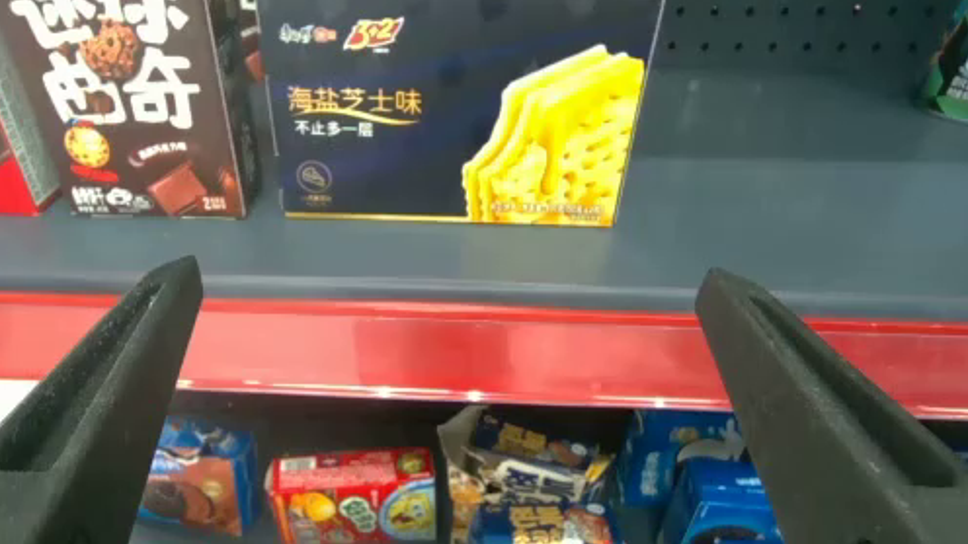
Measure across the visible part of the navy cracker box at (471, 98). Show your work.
True span: about 15.6 cm
Edge pixels: (267, 91), (641, 104)
Span in pixels = sqrt((641 - 267)^2 + (104 - 91)^2) = 374 px
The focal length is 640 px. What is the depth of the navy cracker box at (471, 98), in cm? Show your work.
Distance from the camera = focal length * true span / span in pixels = 640 * 15.6 / 374 = 26.7 cm
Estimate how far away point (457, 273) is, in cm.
26.1
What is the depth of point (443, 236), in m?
0.287
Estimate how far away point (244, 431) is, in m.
0.583
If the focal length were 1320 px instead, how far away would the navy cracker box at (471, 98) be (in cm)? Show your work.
Distance from the camera = focal length * true span / span in pixels = 1320 * 15.6 / 374 = 55.1 cm
